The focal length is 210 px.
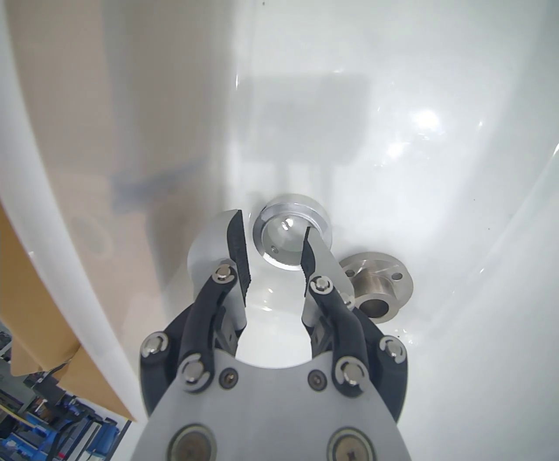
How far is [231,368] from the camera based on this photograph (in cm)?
6.0

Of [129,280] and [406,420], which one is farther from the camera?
[406,420]

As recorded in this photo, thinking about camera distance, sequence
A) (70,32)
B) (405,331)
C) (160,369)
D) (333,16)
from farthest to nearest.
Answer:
(405,331) > (333,16) > (160,369) > (70,32)

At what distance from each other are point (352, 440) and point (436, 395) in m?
0.255

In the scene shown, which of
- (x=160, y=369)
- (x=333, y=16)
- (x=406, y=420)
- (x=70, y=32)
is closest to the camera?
(x=70, y=32)

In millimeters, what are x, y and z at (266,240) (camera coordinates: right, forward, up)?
(-4, 139, -5)

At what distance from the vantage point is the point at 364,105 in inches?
3.90

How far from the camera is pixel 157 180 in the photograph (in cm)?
7.9

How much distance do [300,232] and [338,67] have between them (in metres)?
0.089

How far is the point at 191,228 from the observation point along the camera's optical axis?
11.3 centimetres

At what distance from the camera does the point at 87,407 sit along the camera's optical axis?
3405 millimetres

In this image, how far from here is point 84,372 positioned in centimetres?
27.2

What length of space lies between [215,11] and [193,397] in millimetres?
143

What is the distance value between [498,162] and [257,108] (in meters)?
0.129

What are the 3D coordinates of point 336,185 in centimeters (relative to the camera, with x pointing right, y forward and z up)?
(3.7, 12.1, 2.8)

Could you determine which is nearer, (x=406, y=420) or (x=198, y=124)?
(x=198, y=124)

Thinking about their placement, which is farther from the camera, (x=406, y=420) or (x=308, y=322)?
(x=406, y=420)

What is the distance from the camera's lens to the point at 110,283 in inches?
2.67

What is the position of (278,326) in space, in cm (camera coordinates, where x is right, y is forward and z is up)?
(0.6, 18.8, -8.5)

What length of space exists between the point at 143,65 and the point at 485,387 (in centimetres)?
34.8

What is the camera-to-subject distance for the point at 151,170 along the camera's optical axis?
2.96 inches

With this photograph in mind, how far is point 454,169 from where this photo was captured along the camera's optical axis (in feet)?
0.344

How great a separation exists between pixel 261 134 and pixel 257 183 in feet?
0.092
